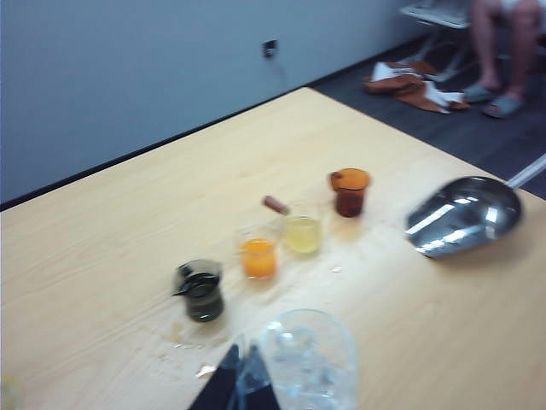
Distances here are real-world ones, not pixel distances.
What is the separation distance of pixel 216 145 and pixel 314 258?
1.180ft

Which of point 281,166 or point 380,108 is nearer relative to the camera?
point 281,166

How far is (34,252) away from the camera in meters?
0.595

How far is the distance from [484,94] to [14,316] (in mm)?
2850

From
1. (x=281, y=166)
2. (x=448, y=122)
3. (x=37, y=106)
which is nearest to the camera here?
(x=281, y=166)

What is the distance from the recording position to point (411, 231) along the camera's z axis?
0.608 metres

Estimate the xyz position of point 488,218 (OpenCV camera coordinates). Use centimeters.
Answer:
(31.3, 1.8, 58.5)

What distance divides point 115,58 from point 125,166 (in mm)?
1198

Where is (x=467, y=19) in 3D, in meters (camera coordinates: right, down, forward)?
(1.277, -1.271, 2.647)

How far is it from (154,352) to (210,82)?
1887mm

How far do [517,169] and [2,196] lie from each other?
2461 millimetres

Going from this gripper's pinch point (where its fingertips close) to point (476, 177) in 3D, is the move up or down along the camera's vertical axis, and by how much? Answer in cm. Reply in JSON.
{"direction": "up", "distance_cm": 8.4}

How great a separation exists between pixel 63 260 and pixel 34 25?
50.63 inches

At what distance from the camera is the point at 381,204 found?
2.176 ft

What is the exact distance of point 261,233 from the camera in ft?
2.023

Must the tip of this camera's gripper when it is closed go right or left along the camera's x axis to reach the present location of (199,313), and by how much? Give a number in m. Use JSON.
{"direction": "left", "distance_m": 0.093}

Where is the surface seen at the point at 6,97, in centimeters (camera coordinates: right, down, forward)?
(-106.0, -41.9, 150.1)

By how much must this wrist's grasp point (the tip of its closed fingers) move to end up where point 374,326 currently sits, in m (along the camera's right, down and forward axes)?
(0.128, 0.115, 0.398)

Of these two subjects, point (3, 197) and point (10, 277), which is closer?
point (10, 277)

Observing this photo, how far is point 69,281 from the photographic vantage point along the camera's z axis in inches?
21.77

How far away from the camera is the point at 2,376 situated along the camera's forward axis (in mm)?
451

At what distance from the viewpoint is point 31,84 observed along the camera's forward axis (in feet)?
5.050

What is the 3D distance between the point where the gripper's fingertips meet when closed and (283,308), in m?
0.429

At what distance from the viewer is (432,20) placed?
2715 mm

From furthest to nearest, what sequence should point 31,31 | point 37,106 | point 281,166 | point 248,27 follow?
point 248,27 → point 37,106 → point 31,31 → point 281,166

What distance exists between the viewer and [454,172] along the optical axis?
2.381ft

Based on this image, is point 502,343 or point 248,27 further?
point 248,27
